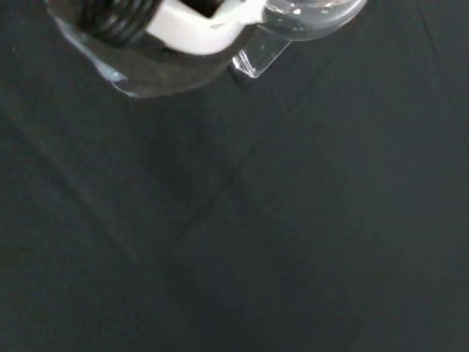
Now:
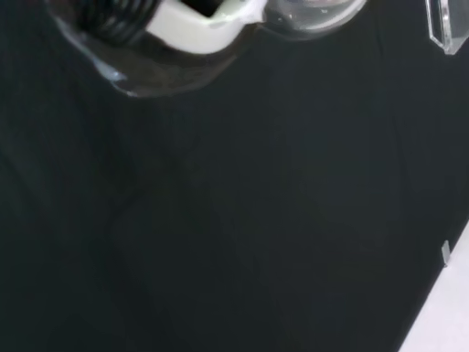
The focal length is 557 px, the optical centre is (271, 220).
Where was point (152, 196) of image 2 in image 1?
[215, 212]
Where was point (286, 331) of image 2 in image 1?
[369, 339]
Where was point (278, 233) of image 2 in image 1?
[346, 238]
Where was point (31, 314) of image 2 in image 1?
[114, 339]
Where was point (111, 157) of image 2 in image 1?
[172, 178]
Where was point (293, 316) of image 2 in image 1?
[373, 323]
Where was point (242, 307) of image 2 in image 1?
[320, 317]
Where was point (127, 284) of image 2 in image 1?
[202, 303]
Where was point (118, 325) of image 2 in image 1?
[198, 344]
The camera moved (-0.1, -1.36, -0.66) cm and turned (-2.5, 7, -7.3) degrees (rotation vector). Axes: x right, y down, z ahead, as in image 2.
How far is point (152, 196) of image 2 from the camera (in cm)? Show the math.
Match in image 1: (215, 212)
Lens distortion: small
With the camera's turn undone = (215, 212) rotated by (2.5, -7, 7.3) degrees = (148, 176)
Parallax in y = 176 − 196 = -20 px
Pixels from centre = 176 − 220 = -44 px
Depth = (focal length × move down − pixels from centre × move ahead) ÷ parallax = (557 × (-1.36) − (-44) × (-0.66)) ÷ (-20) = (-757.52 − 29.04) ÷ (-20) = -786.56 ÷ (-20) = 39.3 cm
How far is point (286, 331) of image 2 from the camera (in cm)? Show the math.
Match in image 1: (369, 339)
Lens distortion: small
With the camera's turn undone = (369, 339) rotated by (2.5, -7, 7.3) degrees = (286, 319)
Parallax in y = 319 − 331 = -12 px
Pixels from centre = 319 − 220 = 99 px
Depth = (focal length × move down − pixels from centre × move ahead) ÷ parallax = (557 × (-1.36) − 99 × (-0.66)) ÷ (-12) = (-757.52 − (-65.34)) ÷ (-12) = -692.18 ÷ (-12) = 57.7 cm
